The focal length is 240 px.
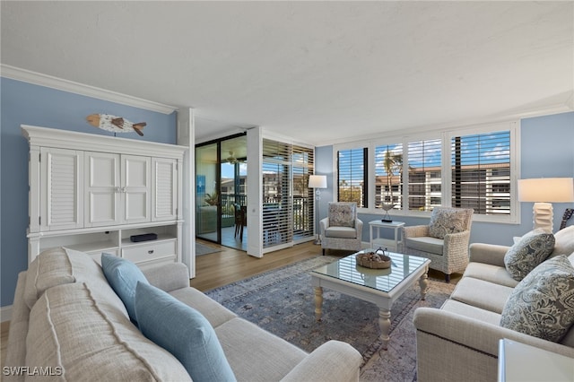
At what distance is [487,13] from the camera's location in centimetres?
154

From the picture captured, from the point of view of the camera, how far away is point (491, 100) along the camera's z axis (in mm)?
3055

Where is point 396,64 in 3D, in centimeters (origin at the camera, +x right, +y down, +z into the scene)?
(98, -114, 216)

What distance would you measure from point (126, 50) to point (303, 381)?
2.50 meters

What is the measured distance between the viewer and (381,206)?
4.67 meters

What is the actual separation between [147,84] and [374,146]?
4080 millimetres

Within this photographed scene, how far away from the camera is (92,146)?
8.03ft

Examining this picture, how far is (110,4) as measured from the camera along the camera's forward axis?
4.77 ft

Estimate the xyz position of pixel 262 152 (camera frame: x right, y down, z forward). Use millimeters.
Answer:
(-460, -712, 4500)

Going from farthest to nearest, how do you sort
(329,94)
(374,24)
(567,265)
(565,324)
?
(329,94) → (374,24) → (567,265) → (565,324)

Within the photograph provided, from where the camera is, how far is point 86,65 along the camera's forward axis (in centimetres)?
218

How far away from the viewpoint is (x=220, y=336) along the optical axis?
1282mm

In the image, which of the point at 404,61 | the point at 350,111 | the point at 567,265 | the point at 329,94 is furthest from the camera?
the point at 350,111

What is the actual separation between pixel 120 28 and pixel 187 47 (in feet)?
1.43

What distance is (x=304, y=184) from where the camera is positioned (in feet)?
18.6

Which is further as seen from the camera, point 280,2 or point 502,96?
point 502,96

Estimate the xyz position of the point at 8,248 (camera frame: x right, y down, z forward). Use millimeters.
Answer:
(-2663, 553, 2305)

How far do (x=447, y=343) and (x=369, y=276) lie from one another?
95cm

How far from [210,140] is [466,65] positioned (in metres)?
4.65

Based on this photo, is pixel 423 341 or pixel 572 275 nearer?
pixel 572 275

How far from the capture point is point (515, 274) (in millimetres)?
2012

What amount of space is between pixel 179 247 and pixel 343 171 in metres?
3.76

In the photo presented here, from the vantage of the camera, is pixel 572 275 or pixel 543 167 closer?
pixel 572 275
